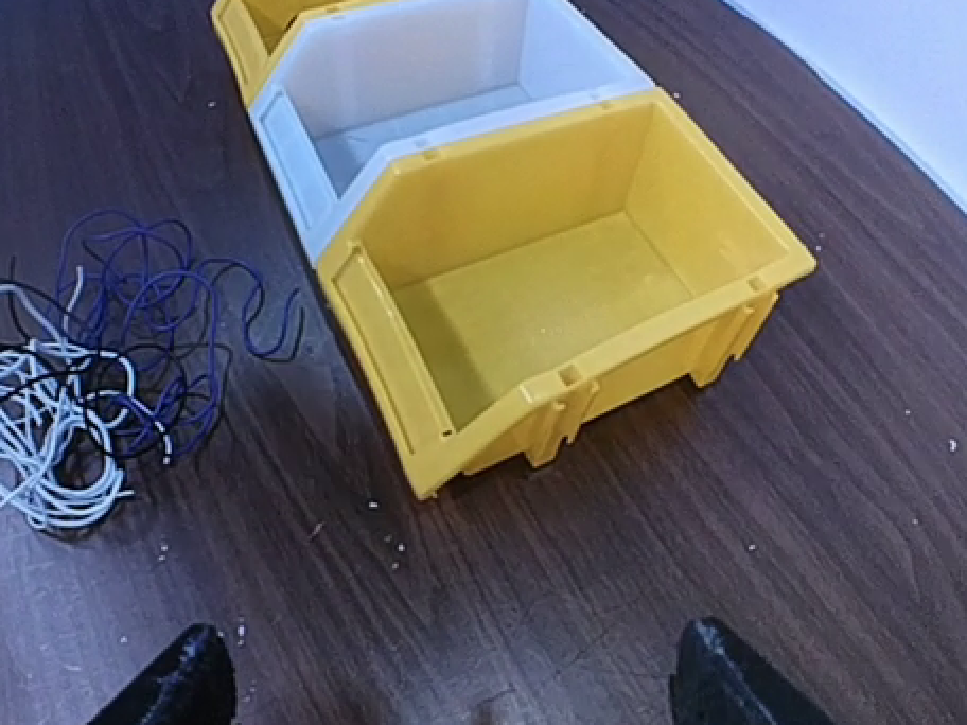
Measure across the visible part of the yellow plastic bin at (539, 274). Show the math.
Actual size ≈ 18.2 cm
Edge pixels: (358, 361), (750, 188)
Apparent size = √((750 - 358)² + (361 - 188)²) = 428 px
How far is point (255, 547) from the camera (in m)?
0.273
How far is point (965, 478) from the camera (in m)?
0.290
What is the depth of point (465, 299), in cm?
34.7
